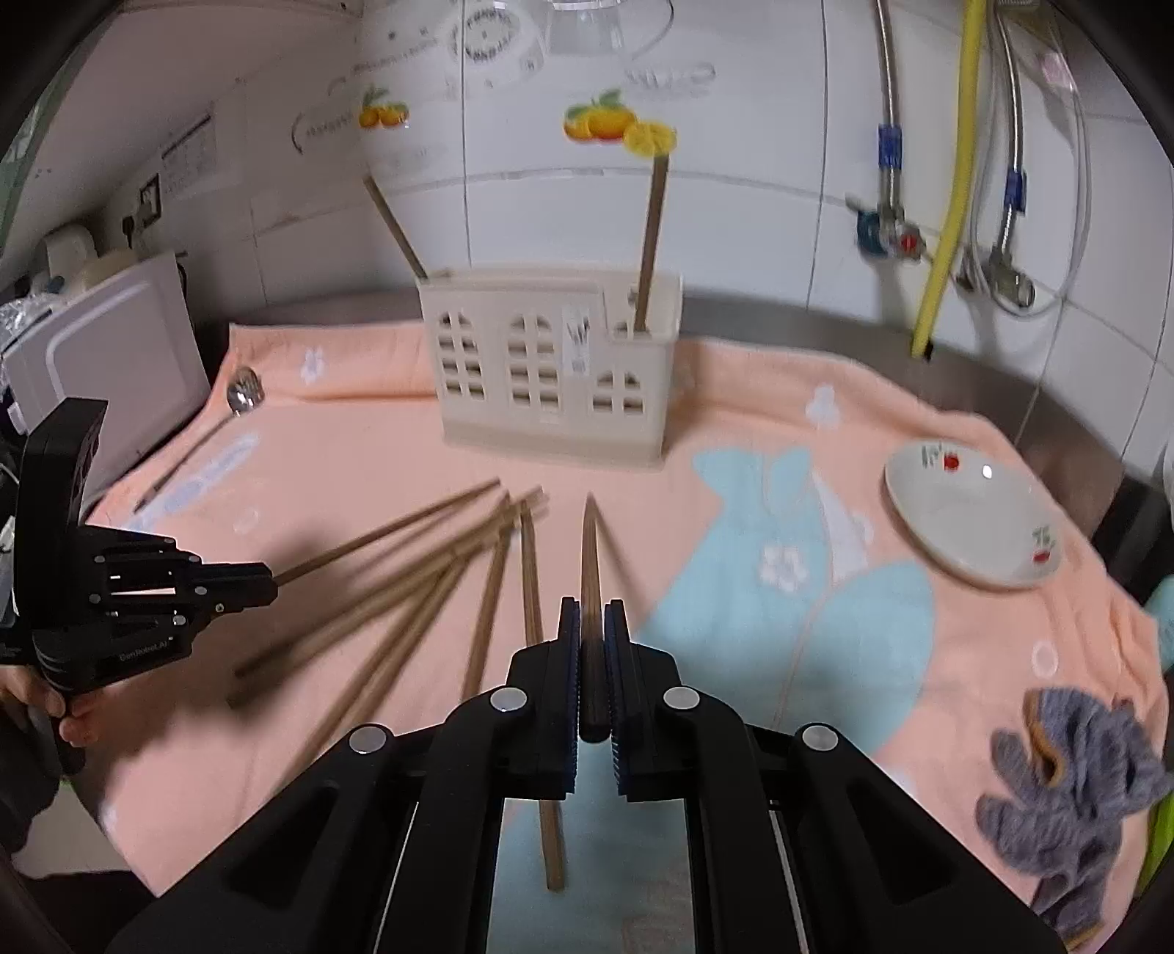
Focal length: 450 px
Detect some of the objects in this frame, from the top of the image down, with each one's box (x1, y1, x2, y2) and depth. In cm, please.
- white plastic basket: [418, 268, 682, 465]; 30.8 cm
- metal spoon: [132, 366, 265, 513]; 45.4 cm

